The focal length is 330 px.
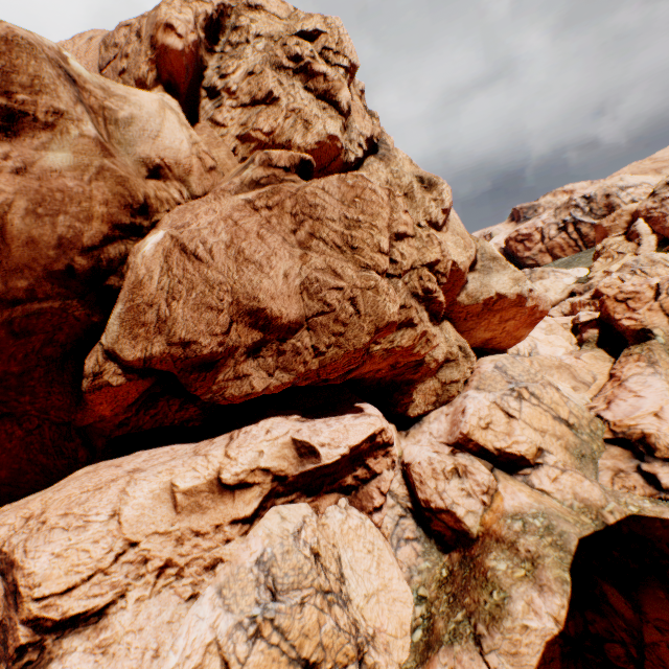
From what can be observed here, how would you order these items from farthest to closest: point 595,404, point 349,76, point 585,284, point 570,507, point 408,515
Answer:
point 585,284 > point 595,404 > point 349,76 > point 408,515 > point 570,507

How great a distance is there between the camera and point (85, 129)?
10102mm

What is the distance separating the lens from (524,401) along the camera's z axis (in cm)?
1667

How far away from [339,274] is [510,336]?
554 inches

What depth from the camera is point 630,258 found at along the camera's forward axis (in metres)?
32.4

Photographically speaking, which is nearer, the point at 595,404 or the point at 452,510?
the point at 452,510

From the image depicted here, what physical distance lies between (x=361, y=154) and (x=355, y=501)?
697 inches

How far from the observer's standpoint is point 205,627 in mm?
9391

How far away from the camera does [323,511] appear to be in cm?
1398

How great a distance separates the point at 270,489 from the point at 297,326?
19.6 ft

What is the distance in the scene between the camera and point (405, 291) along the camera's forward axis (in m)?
14.5

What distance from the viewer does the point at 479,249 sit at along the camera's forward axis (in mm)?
18922

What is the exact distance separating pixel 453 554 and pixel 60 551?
574 inches

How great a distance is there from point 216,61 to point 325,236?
40.5 ft

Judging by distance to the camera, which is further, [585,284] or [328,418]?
[585,284]

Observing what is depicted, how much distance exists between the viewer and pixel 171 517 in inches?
399

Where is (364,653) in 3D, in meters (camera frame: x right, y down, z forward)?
(1.08, 11.54, 12.09)

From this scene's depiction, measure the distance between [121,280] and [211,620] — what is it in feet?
35.5

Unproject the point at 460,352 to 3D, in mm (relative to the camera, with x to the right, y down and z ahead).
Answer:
(7131, 1036, 18938)

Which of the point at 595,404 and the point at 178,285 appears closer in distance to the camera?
the point at 178,285

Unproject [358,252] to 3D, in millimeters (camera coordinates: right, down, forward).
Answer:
(895, -3122, 12727)

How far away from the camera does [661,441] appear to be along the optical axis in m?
14.9

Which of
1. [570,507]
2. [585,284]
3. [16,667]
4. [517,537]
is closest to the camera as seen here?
[16,667]
